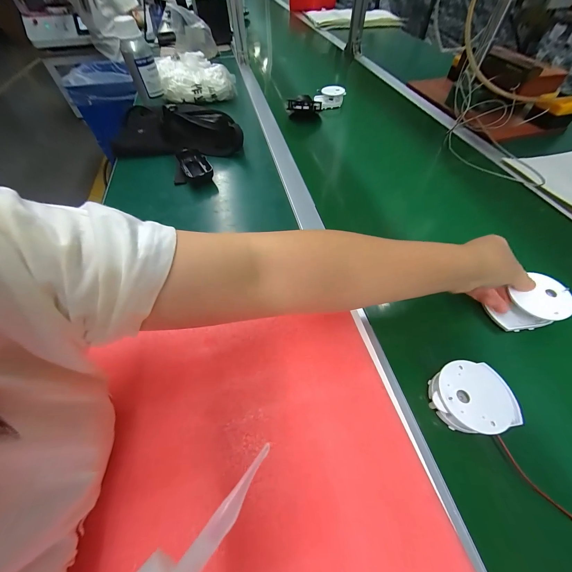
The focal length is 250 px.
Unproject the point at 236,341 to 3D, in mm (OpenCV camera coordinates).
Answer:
(-58, 65, 290)

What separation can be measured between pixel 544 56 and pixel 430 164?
170.2 centimetres

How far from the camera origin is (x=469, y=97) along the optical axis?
60.5cm

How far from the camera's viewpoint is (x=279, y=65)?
992 mm

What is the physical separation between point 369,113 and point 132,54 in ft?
2.14

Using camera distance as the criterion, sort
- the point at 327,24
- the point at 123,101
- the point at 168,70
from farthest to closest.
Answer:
the point at 123,101 > the point at 327,24 > the point at 168,70

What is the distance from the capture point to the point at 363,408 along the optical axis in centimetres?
23.6

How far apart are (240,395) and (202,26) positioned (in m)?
1.34

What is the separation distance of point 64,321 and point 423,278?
0.29m

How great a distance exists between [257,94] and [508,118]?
70.3 centimetres

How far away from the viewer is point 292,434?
23.2 centimetres

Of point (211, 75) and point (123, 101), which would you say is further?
point (123, 101)

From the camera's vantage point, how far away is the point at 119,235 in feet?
0.51

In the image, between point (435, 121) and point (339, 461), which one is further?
point (435, 121)

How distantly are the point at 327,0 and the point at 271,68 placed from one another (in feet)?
3.06

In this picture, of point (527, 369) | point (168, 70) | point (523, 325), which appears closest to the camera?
point (523, 325)

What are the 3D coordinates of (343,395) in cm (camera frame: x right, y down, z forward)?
(5.7, 10.7, 24.4)

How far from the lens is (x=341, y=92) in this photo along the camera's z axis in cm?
69.2

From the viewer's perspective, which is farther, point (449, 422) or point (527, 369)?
point (527, 369)

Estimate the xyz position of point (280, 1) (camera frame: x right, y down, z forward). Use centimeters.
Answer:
(-4.4, -219.3, 190.8)

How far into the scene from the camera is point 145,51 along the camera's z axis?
66.5 centimetres

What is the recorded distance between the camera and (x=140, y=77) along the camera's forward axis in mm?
687

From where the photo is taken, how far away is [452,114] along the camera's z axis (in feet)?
2.09
